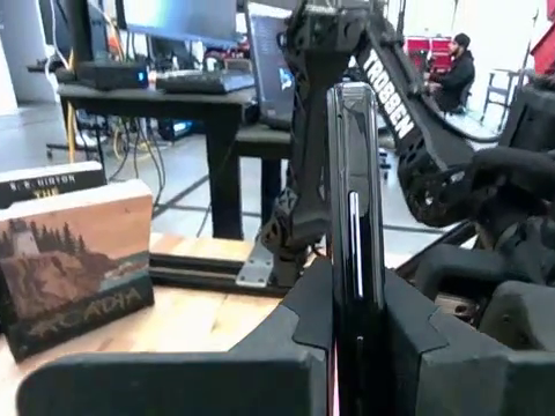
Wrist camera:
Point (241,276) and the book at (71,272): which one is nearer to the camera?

The book at (71,272) is closest.

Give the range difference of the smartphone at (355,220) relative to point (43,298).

Roughly -0.408 m.

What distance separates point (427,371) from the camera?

The depth is 0.058 m.

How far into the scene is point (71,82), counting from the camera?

It's 1.006 m away.

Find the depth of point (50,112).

About 5.712 m.

